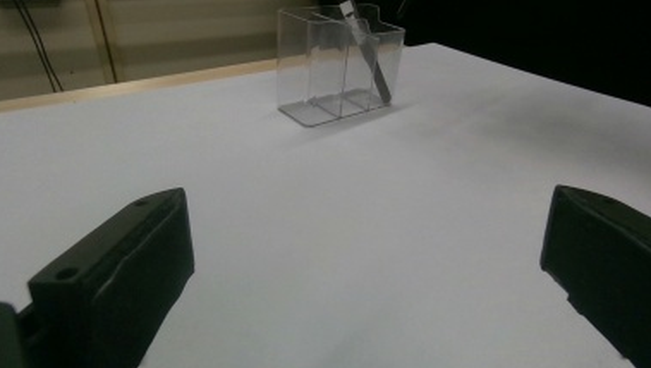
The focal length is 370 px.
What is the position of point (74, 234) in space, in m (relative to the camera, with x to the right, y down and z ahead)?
(-0.151, 0.031, 0.224)

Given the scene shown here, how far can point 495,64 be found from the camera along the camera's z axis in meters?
0.611

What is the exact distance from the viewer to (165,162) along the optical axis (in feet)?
0.973

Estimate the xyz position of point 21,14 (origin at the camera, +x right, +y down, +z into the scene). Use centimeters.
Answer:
(-90.4, -50.3, 109.4)

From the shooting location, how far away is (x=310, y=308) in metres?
0.196

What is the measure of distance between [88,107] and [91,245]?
14.40 inches

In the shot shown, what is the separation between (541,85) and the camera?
54.6 centimetres

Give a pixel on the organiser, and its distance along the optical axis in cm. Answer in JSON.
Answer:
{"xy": [339, 67], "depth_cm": 35.2}

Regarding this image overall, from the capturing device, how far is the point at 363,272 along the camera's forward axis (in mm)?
219

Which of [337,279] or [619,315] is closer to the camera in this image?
[619,315]

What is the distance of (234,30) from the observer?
1564mm

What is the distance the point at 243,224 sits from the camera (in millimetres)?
245

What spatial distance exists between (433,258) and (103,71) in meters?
1.458

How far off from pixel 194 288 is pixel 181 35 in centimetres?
147.5

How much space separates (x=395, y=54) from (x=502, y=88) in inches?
8.45

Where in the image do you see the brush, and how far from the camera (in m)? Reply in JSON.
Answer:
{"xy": [361, 43], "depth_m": 0.353}

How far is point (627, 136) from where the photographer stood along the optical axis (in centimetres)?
41.6

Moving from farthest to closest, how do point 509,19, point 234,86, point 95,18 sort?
point 95,18, point 509,19, point 234,86

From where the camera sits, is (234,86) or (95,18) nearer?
(234,86)
